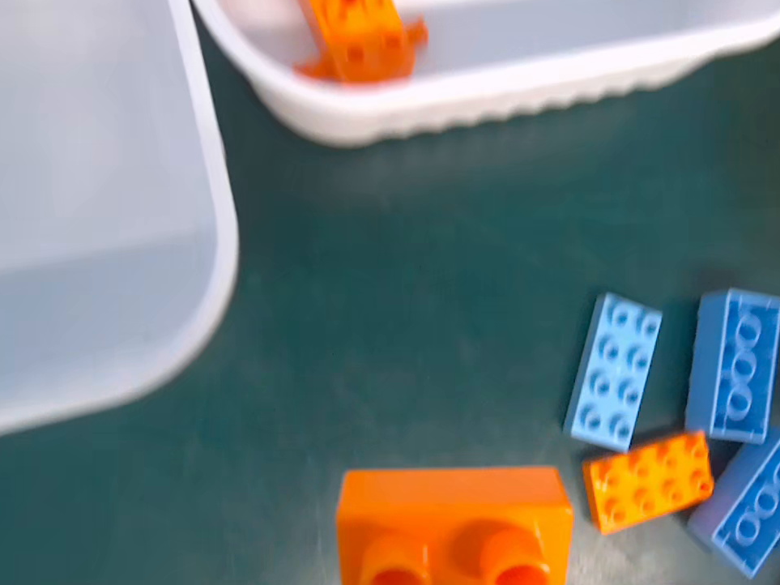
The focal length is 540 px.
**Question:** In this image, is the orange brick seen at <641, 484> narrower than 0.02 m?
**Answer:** No

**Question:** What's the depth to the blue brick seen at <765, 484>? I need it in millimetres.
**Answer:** 267

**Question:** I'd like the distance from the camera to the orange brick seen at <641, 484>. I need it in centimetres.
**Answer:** 26.3

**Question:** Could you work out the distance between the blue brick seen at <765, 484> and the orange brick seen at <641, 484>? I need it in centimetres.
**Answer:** 6.2

